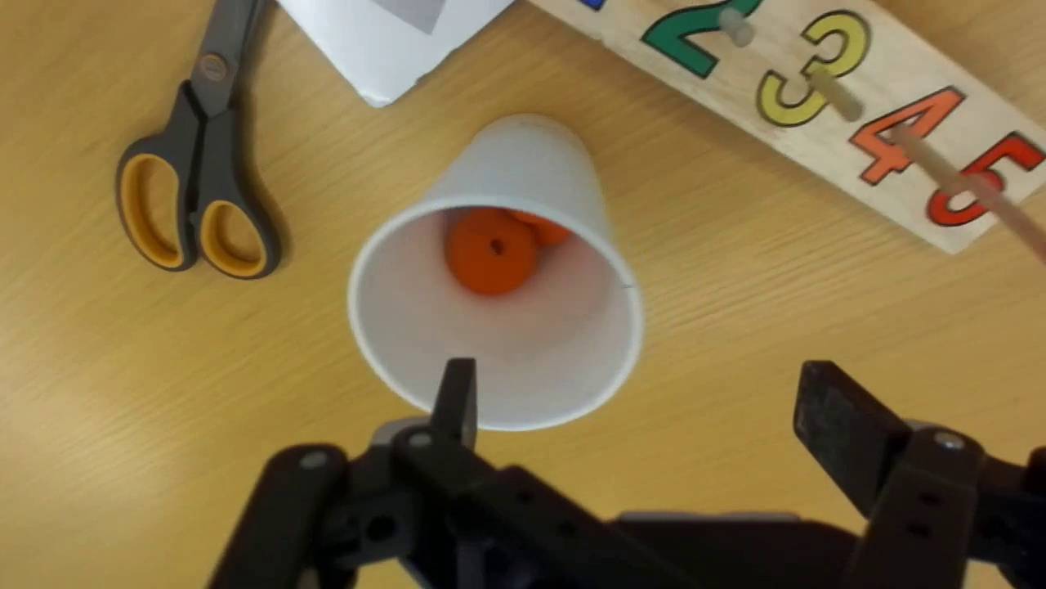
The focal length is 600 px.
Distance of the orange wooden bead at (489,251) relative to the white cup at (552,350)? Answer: 55 mm
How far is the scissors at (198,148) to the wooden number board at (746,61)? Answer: 228 mm
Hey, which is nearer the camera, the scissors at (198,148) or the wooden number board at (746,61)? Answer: the wooden number board
